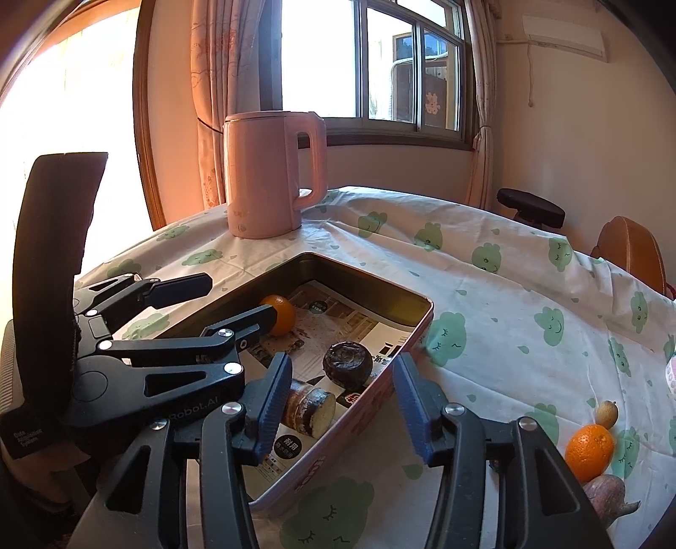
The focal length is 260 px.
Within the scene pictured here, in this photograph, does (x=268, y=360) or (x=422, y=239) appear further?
(x=422, y=239)

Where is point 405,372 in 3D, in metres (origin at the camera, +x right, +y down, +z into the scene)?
(0.027, 0.034, 0.103)

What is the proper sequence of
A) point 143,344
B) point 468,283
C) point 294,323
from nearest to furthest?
1. point 143,344
2. point 294,323
3. point 468,283

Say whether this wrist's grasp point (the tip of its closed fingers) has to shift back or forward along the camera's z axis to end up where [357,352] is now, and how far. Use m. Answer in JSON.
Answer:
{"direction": "forward", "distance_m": 0.058}

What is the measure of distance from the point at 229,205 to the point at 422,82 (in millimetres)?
1725

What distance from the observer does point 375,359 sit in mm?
207

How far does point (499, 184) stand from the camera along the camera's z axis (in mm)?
1986

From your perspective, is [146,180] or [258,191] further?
[146,180]

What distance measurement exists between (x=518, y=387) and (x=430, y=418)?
16.4cm

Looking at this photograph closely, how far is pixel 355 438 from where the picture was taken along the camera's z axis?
151 millimetres

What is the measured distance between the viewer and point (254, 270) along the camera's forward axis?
328 millimetres

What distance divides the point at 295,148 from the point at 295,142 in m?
0.012

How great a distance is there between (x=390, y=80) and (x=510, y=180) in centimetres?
145.5

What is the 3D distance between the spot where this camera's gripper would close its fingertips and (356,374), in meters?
0.053

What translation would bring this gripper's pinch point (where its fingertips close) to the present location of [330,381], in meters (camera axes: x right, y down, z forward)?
(-0.009, 0.034, 0.063)

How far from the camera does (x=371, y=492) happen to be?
0.397ft

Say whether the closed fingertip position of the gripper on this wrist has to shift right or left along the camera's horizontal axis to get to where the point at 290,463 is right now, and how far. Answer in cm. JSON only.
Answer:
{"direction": "left", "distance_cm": 3.4}

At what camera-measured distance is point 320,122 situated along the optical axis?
13.02 inches

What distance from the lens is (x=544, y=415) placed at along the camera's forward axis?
0.145 m

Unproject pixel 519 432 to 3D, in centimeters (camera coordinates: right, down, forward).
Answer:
(5.8, 4.6, 6.0)

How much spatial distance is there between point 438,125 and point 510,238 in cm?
191.3

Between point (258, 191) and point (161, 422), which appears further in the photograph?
point (258, 191)

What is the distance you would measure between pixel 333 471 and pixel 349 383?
64mm

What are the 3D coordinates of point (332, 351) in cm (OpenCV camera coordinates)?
(-0.6, 4.4, 18.7)

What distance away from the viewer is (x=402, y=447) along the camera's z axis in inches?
5.75

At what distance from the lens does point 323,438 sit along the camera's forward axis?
4.43 inches

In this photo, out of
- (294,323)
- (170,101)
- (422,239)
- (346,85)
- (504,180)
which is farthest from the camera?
(504,180)
